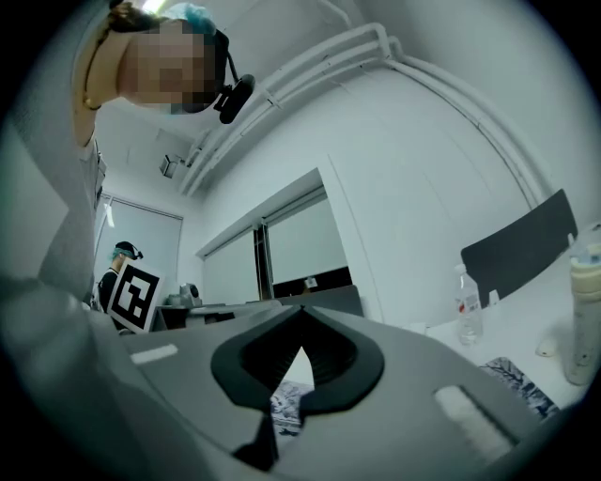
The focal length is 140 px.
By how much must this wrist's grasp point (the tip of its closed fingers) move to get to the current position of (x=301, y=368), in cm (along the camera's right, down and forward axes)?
(0.1, 40.8, 28.4)

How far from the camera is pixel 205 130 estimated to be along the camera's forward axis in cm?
139.2

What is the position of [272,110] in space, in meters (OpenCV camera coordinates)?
(-0.323, -1.336, 1.173)

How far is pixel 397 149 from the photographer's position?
638 millimetres

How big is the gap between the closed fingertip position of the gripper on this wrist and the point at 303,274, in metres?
0.930

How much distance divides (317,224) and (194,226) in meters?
2.078

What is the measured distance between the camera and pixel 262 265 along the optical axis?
1.244 m

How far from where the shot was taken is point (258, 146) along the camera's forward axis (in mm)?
1474

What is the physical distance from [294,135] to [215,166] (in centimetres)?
172.8

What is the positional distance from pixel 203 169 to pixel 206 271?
146.1cm

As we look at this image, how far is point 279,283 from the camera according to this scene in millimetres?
1113

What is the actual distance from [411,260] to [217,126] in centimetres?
297.8

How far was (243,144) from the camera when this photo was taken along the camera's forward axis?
168.4 centimetres

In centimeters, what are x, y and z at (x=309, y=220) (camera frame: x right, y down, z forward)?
(4.6, -13.2, 108.2)

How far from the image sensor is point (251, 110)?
1.209 meters

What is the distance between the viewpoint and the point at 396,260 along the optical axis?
0.565m

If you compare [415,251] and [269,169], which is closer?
[415,251]

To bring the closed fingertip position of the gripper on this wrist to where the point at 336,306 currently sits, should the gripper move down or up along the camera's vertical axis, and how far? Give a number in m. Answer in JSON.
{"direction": "down", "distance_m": 0.255}

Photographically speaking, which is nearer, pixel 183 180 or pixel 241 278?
pixel 241 278

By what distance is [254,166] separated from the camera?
1.378m

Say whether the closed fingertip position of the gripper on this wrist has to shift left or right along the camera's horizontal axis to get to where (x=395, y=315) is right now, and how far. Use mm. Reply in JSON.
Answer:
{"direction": "right", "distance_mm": 414}

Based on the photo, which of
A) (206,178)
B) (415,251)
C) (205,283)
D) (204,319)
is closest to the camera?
(204,319)

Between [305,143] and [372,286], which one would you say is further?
[305,143]

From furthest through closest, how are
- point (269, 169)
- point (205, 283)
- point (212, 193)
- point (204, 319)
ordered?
point (212, 193), point (205, 283), point (269, 169), point (204, 319)

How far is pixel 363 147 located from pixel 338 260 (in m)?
0.742

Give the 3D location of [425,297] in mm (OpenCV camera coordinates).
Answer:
(524, 257, 467)

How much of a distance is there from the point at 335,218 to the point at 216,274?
5.484 feet
